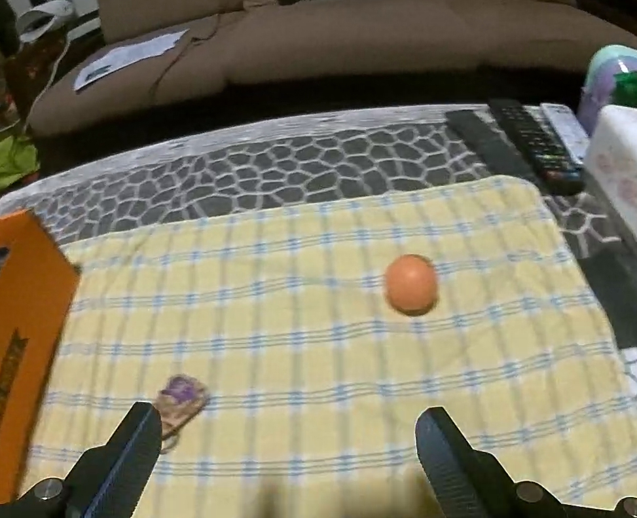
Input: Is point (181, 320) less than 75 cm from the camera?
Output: yep
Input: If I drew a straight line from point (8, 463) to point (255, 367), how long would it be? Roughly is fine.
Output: Best guess: 21 cm.
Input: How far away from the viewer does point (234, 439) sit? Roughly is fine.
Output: It's about 23 cm away.
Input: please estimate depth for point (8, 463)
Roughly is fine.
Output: Maybe 20 cm.
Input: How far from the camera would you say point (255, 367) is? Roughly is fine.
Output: About 26 cm from the camera.
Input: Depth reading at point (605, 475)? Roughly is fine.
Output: 17 cm or so.
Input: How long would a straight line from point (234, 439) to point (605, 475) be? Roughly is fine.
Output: My estimate is 24 cm.
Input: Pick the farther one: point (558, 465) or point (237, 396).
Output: Point (237, 396) is the more distant one.
